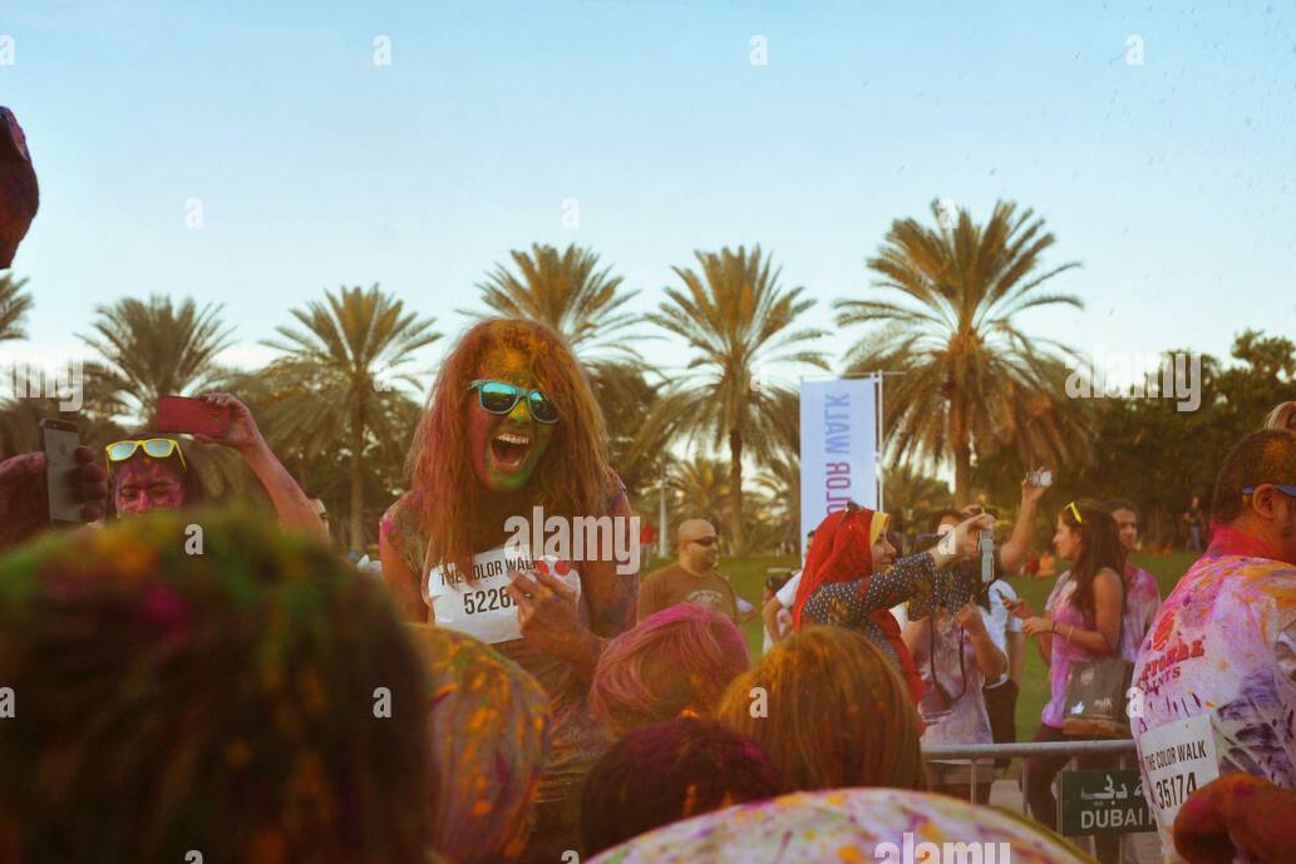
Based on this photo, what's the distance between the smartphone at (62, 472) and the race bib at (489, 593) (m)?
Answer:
0.573 meters or so.
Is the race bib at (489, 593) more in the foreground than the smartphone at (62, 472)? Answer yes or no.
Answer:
no
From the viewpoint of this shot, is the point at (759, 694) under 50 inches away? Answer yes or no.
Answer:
no
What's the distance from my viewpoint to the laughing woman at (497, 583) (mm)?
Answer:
2335 millimeters.
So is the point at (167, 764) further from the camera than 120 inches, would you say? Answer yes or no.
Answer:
no
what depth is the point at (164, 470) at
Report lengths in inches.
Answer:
Its depth is about 103.8 inches.
